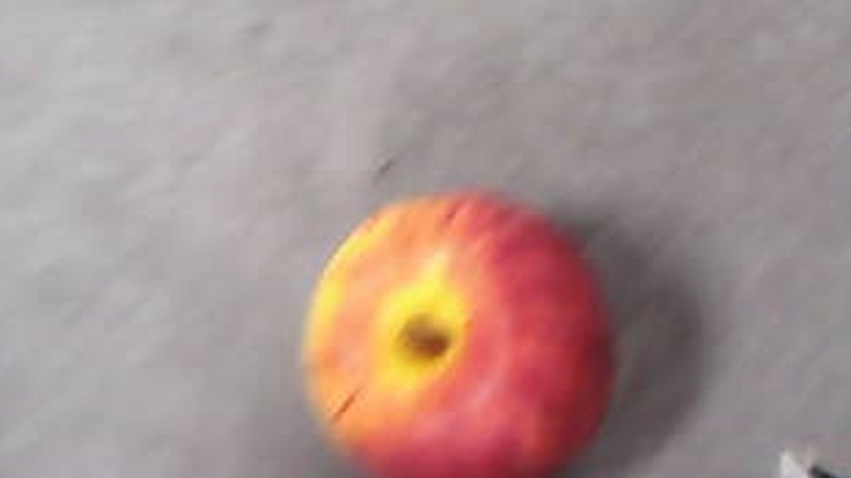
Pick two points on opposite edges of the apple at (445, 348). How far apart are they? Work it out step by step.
Real size ≈ 7.5 cm
Edges: (307, 364), (609, 331)
Size in pixels = √((609 - 307)² + (364 - 331)²) = 304 px
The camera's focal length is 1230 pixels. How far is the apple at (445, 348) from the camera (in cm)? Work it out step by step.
Depth = focal length · real size / size in pixels = 1230 · 7.5 / 304 = 30.3 cm
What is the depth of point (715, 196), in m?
0.333
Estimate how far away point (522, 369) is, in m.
0.284
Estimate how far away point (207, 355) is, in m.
0.371
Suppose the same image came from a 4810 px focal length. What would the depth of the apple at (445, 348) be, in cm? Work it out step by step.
Depth = focal length · real size / size in pixels = 4810 · 7.5 / 304 = 118.7 cm
